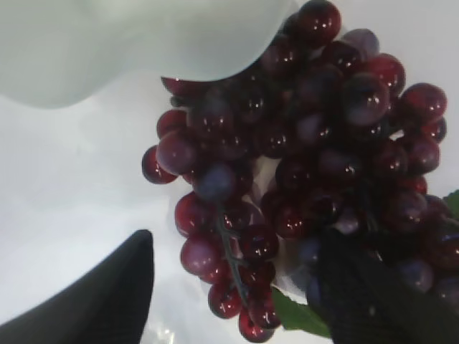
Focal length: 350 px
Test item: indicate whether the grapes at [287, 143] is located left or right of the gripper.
right
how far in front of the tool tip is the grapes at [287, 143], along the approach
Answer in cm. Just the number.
3.5
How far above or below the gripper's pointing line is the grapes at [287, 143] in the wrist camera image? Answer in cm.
up 2.8
